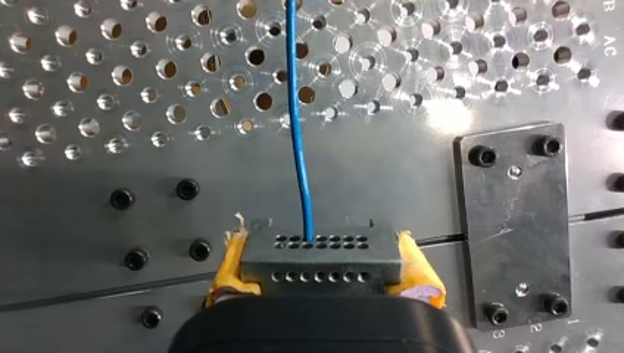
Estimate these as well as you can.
Does the black plate seen at (515, 221) need to be pushed right or left to be horizontally centred in the photo? -> Left
Would you say the black plate seen at (515, 221) is wider than 2.8 cm? Yes or no? -> Yes
